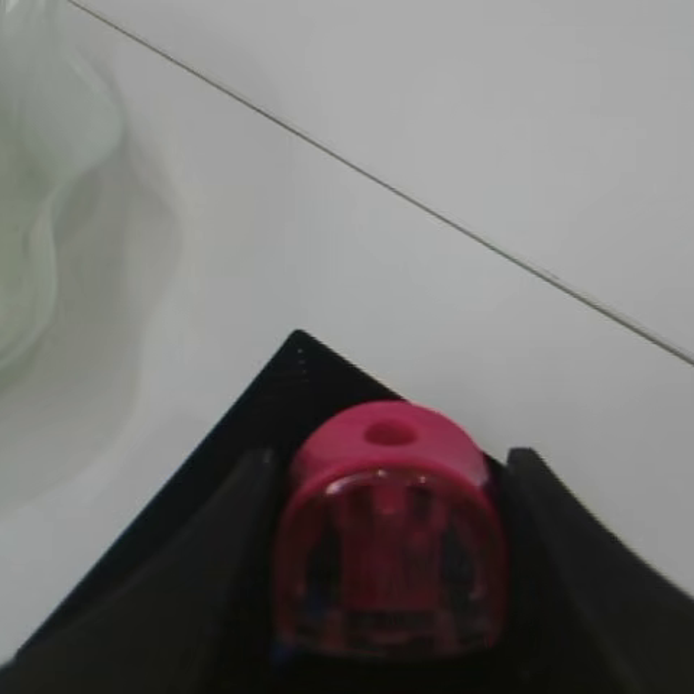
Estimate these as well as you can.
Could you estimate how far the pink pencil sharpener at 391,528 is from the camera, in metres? Close to 0.099m.
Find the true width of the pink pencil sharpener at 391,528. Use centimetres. Roughly 3.2cm.
